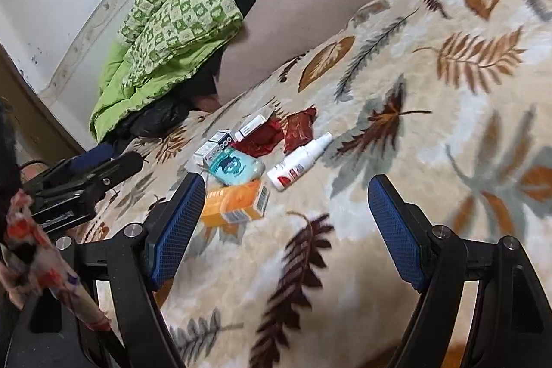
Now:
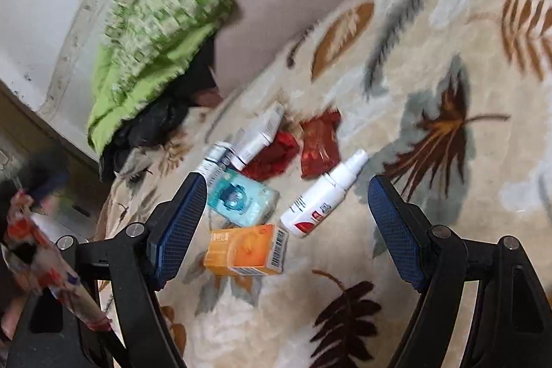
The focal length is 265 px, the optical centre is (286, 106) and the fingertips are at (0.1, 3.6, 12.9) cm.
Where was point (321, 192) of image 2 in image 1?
[298, 157]
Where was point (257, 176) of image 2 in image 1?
[249, 153]
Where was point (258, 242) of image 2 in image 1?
[247, 192]
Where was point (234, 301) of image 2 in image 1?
[221, 244]
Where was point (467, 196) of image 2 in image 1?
[396, 157]
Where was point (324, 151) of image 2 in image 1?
[302, 133]
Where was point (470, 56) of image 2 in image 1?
[410, 75]
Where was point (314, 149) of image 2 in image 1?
[295, 131]
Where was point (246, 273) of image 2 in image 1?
[234, 220]
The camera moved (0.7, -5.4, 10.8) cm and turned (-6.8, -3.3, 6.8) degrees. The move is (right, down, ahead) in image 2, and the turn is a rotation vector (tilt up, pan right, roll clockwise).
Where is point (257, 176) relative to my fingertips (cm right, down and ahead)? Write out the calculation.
Same point in image 1: (249, 153)
Lens distortion: small
Without the rotation = (249, 153) rotated by (6.8, 3.3, -6.8) degrees = (269, 124)
Parallax in y = 124 - 176 = -52 px
Pixels from centre = 124 - 106 = 18 px
Depth = (focal length * move down - pixels from centre * move ahead) / parallax = (265 * (-5.4) - 18 * 10.8) / (-52) = (-1431 - 194.4) / (-52) = -1625.4 / (-52) = 31.3 cm
Right of the camera: about -3.5 cm
Down from the camera: about 8.5 cm
Offset = (right, down, depth) - fingertips = (-3.5, 8.5, 31.3) - (0.1, 3.6, 12.9) = (-3.6, 4.9, 18.4) cm
Would closing now pinch that exact spot? no
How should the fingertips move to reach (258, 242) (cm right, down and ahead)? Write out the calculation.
Same point in image 1: (247, 192)
Lens distortion: too large to triangulate
Depth by eye: about 22.7 cm
Right of the camera: about -2.6 cm
Down from the camera: about 12.9 cm
Offset = (right, down, depth) - fingertips = (-2.6, 12.9, 22.7) - (0.1, 3.6, 12.9) = (-2.7, 9.3, 9.8) cm
Would closing now pinch that exact spot? no
